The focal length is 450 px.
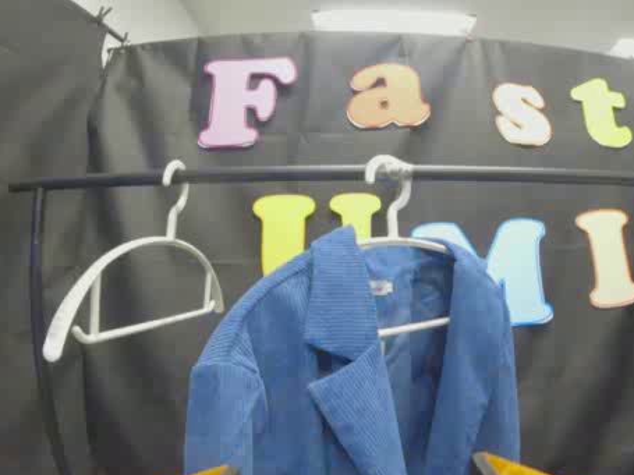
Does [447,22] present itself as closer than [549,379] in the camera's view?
No

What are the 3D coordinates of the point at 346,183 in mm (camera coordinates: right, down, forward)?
(81, -172, 1226)

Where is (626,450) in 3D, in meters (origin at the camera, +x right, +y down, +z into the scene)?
(0.918, 0.741, 0.947)

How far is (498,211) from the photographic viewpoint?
3.655 ft

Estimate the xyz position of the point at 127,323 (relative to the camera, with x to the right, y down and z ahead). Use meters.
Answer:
(-0.517, 0.263, 1.105)

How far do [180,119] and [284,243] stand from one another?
56.4 cm

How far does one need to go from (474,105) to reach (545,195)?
38.4 cm

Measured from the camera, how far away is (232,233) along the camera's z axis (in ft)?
4.013

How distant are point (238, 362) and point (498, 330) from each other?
0.296 metres

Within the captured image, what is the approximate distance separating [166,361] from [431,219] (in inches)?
32.13

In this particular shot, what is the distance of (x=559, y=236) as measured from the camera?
3.508 ft

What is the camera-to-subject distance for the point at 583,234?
105.8 cm

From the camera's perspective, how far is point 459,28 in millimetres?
3048

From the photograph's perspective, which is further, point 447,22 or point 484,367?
point 447,22

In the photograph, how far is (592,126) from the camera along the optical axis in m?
1.160

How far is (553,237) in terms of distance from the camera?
3.514ft

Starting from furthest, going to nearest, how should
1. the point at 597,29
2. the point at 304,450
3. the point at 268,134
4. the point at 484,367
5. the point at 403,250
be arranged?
1. the point at 597,29
2. the point at 268,134
3. the point at 403,250
4. the point at 484,367
5. the point at 304,450

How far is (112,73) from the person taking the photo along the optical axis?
1.334m

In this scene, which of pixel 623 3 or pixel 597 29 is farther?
pixel 597 29

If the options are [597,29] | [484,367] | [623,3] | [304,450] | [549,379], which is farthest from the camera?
[597,29]

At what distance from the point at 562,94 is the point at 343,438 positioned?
4.480 feet

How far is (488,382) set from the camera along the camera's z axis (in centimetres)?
43.8

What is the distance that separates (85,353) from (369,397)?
1034mm
